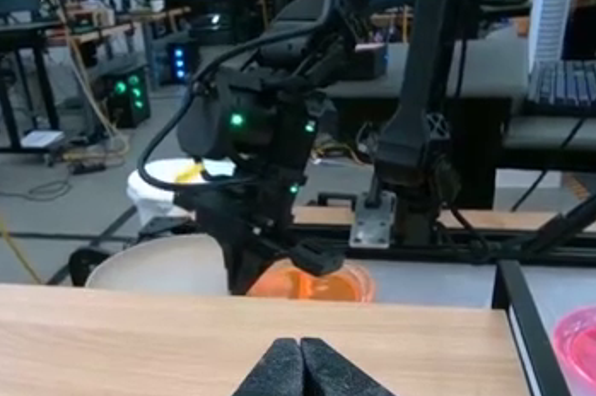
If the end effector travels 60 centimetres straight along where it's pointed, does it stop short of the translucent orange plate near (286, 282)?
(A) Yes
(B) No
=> (B) No
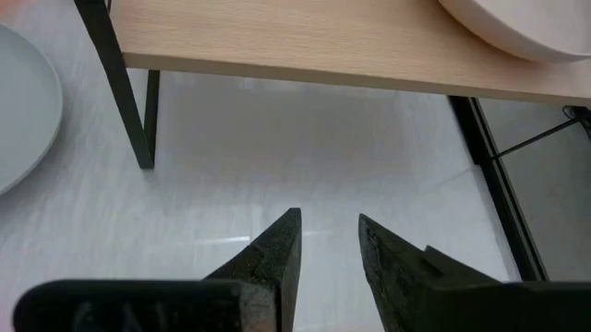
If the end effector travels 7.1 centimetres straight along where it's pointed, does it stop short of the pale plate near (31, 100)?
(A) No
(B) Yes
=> (B) Yes
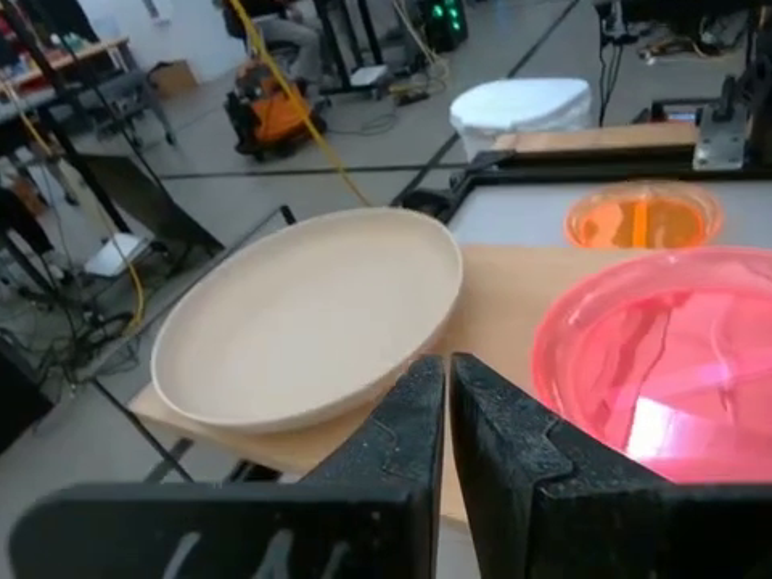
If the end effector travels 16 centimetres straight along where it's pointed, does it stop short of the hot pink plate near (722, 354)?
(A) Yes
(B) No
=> (B) No
